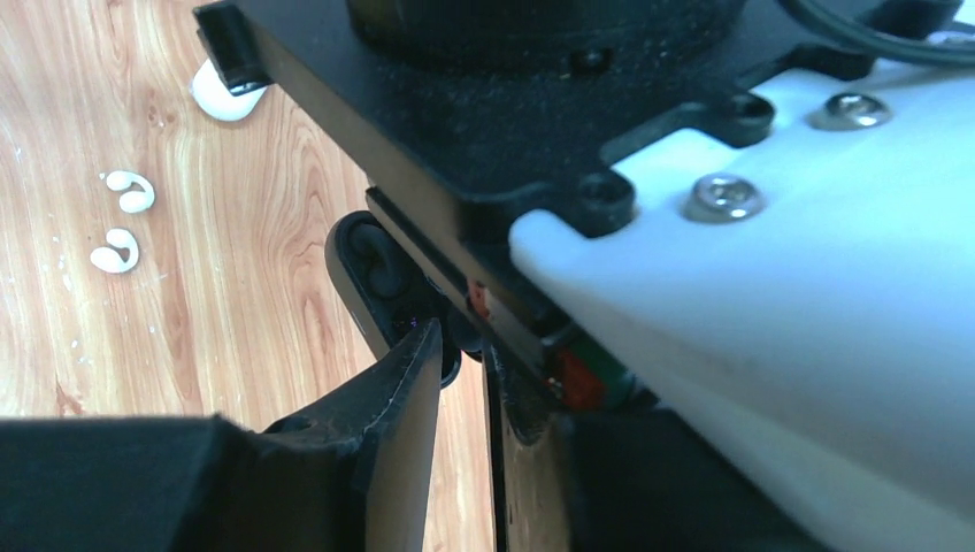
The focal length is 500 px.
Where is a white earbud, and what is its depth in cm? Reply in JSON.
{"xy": [106, 259], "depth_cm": 30.9}
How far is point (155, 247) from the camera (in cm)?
33.1
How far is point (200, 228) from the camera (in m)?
0.349
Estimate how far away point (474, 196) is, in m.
0.043
